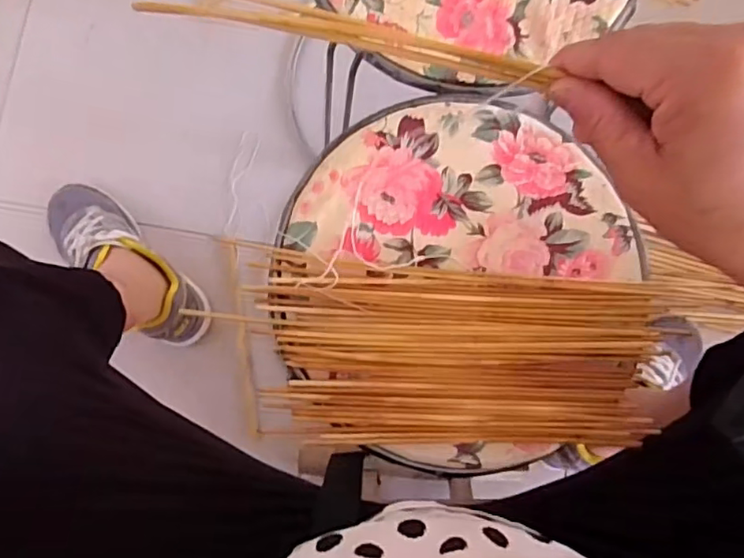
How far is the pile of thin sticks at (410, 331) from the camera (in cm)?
42.7
